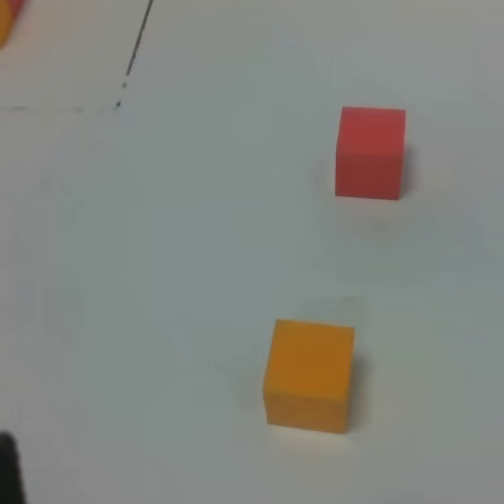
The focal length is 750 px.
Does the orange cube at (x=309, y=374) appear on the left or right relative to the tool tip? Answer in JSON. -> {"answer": "right"}
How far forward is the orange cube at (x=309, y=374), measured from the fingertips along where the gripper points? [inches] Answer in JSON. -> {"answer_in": 8}
